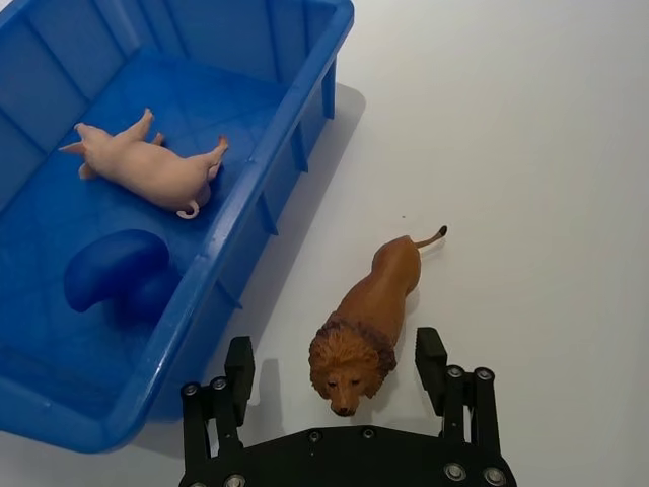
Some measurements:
> Which is nearer in depth, the lion near [365, 325] or the point at [74, 147]? Use a full sentence.
Looking at the lion near [365, 325] and the point at [74, 147], the camera sits closer to the lion near [365, 325].
> Need the closer of the point at [374, 103] and the point at [257, 353] to the camera. Use a full sentence.
Of the point at [374, 103] and the point at [257, 353], nearest the camera position is the point at [257, 353].
> is the camera less than 10 centimetres away from the point at [171, 277]
no
> What depth would a depth sensor at the camera report for the point at [107, 37]? Use a full sentence.
From where the picture was taken, the point at [107, 37] is about 27.1 centimetres away.
> Is the point at [88, 325] less than 41 centimetres from the camera?
yes
> What distance separates the lion near [365, 325] from the point at [374, 103]? Use a full sentence.
The vector from the lion near [365, 325] to the point at [374, 103] has a length of 18.1 centimetres.
> does the camera sit more than 9 centimetres from the point at [621, 336]
yes
